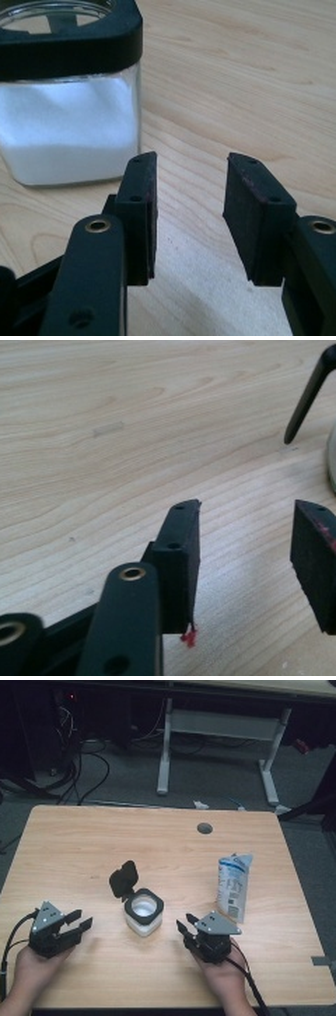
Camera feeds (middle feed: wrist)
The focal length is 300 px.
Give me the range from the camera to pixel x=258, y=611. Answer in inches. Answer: About 5.0 in.
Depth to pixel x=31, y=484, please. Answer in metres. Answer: About 0.183 m.
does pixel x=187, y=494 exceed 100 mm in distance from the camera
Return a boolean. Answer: True
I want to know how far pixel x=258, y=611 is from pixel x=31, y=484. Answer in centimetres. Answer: About 13.9 cm.
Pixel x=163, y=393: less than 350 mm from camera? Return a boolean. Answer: True
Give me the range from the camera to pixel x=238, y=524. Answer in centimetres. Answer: About 16.1 cm.
